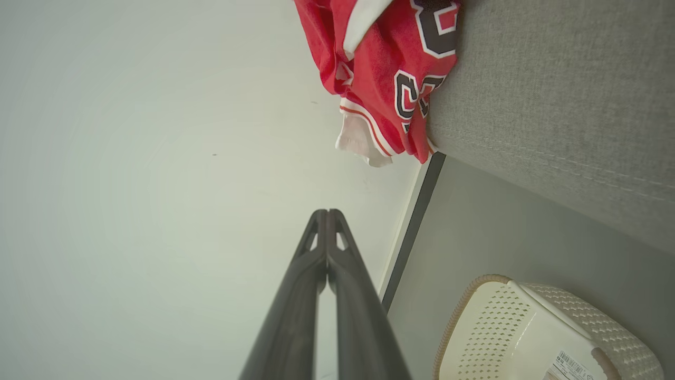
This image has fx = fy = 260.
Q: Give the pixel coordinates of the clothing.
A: (390, 69)
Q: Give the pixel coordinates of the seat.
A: (559, 89)
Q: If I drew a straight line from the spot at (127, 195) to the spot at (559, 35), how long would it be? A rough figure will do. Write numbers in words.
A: Seventy-eight centimetres
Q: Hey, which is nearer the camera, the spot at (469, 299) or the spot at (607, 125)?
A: The spot at (607, 125)
